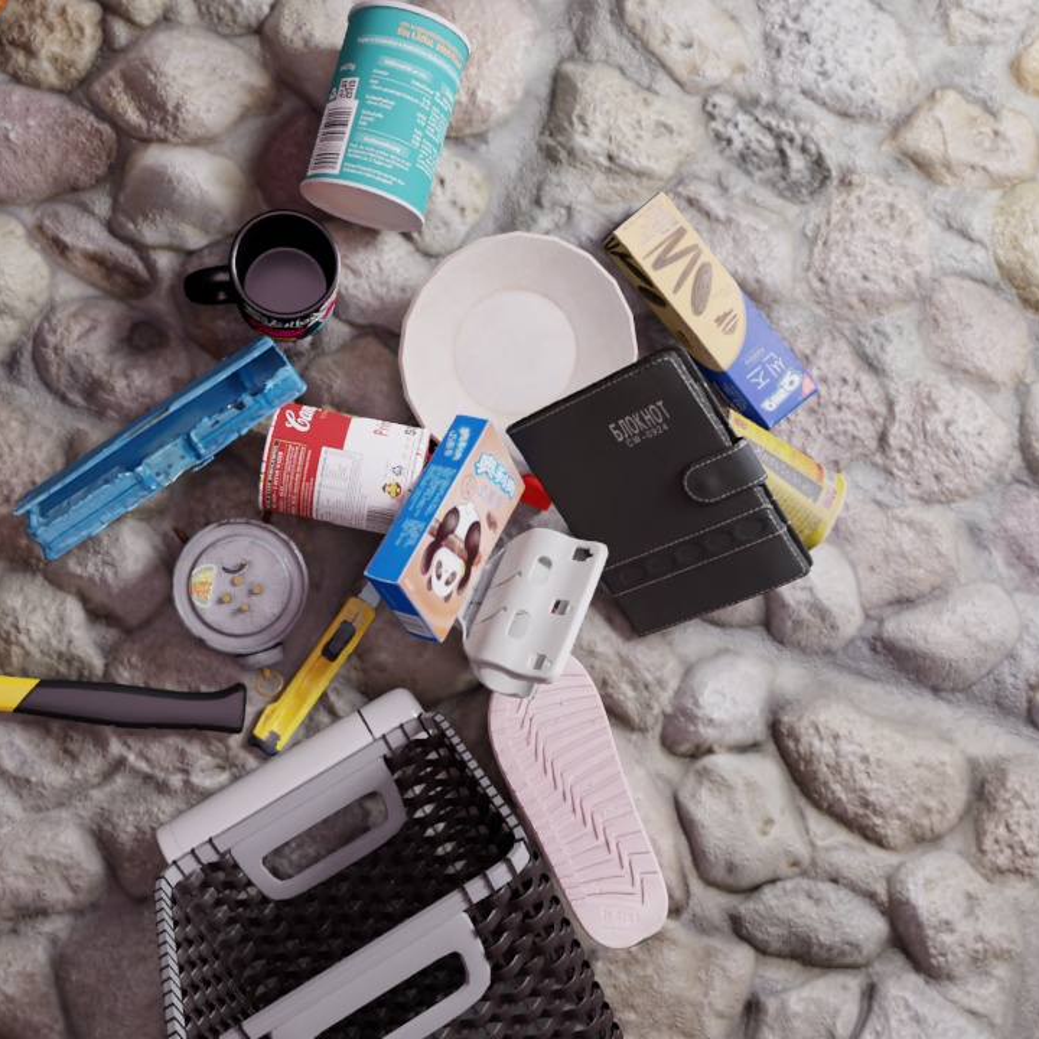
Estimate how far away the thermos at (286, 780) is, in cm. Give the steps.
Edge pixels: (159, 848), (413, 695)
Real size across the view ≈ 23.1 cm
Size in pixels = √((413 - 159)² + (848 - 695)²) = 297 px
Focal length ≈ 1320 px
Depth = focal length × real size / size in pixels = 1320 × 23.1 / 297 = 102.7 cm
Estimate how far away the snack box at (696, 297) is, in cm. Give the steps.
Edge pixels: (630, 215), (788, 413)
Real size across the view ≈ 20.6 cm
Size in pixels = √((788 - 630)² + (413 - 215)²) = 253 px
Depth = focal length × real size / size in pixels = 1320 × 20.6 / 253 = 107.5 cm
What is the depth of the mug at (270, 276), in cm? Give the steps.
Edge pixels: (183, 278), (337, 277)
Real size across the view ≈ 11.8 cm
Size in pixels = √((337 - 183)² + (278 - 277)²) = 154 px
Depth = focal length × real size / size in pixels = 1320 × 11.8 / 154 = 101.1 cm
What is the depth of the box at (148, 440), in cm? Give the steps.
Edge pixels: (31, 536), (288, 362)
Real size across the view ≈ 23.5 cm
Size in pixels = √((288 - 31)² + (536 - 362)²) = 310 px
Depth = focal length × real size / size in pixels = 1320 × 23.5 / 310 = 100.1 cm
